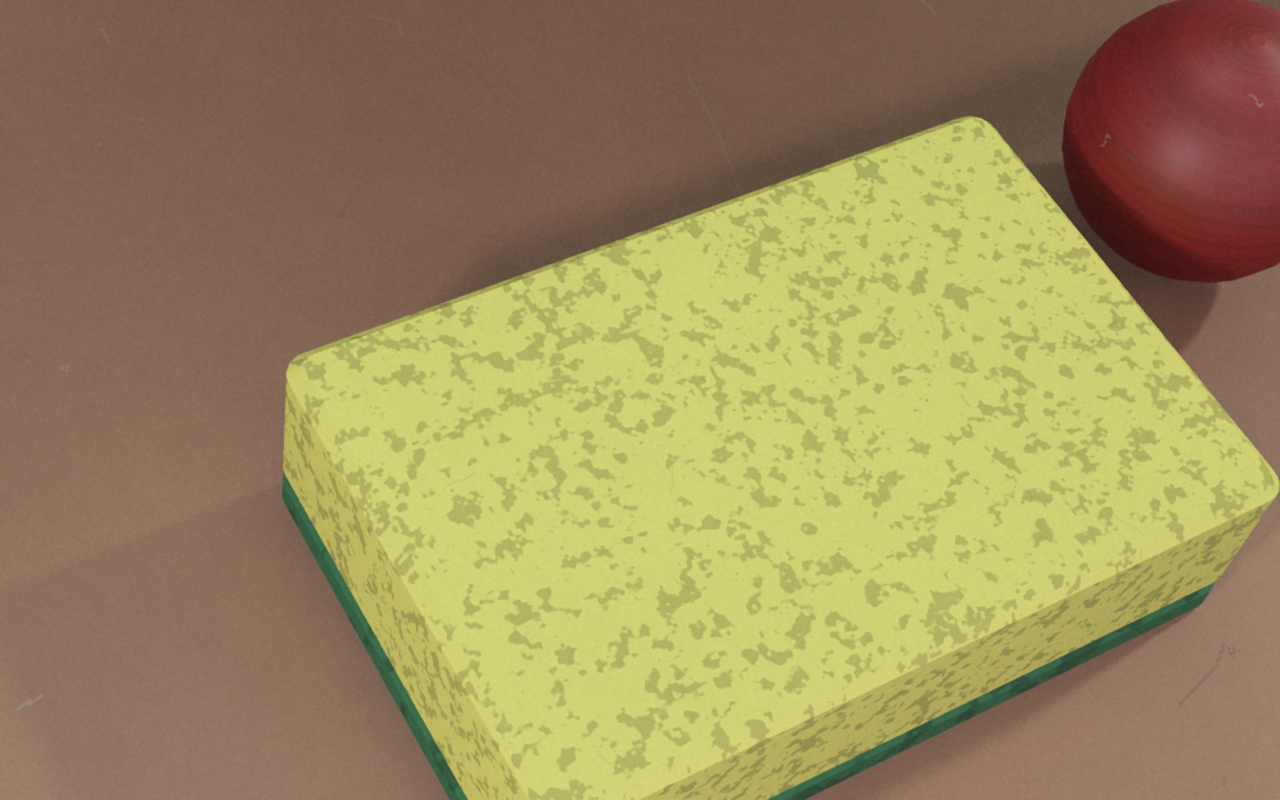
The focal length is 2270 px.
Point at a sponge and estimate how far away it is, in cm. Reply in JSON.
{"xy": [764, 485], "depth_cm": 28.2}
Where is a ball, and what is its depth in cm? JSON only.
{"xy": [1182, 140], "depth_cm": 32.3}
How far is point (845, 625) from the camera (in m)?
0.272
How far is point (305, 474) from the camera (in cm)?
29.1
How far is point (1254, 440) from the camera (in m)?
0.338
